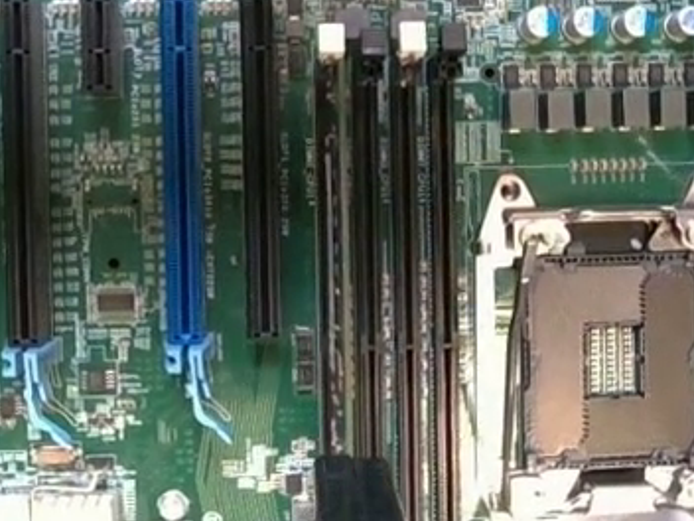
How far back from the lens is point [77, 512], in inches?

approx. 8.1 in

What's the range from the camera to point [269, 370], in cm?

approx. 21.2 cm

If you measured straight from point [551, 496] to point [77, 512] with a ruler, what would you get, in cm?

approx. 12.7 cm

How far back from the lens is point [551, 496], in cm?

approx. 22.1 cm

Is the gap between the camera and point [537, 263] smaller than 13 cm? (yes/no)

no

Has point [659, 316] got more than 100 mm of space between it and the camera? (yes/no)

yes

